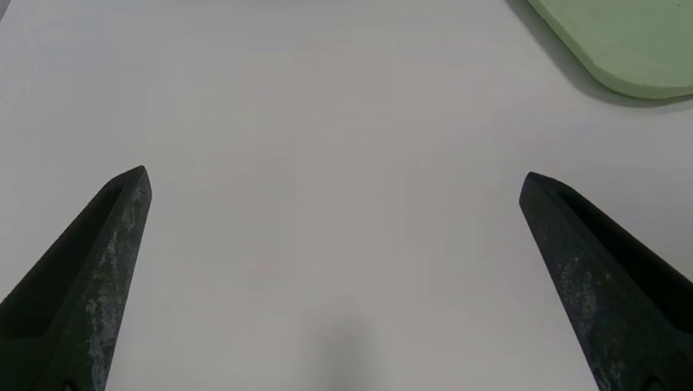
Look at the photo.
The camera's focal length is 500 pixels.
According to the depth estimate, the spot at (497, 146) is 11.1in from the camera.
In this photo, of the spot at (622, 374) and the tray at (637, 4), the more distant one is the tray at (637, 4).
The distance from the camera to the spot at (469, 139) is 11.3in.
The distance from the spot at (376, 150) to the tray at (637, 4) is 8.3in.
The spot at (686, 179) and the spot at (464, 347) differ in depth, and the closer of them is the spot at (464, 347).
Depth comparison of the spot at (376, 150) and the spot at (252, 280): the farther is the spot at (376, 150).
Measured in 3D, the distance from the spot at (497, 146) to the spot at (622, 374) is 8.0in.
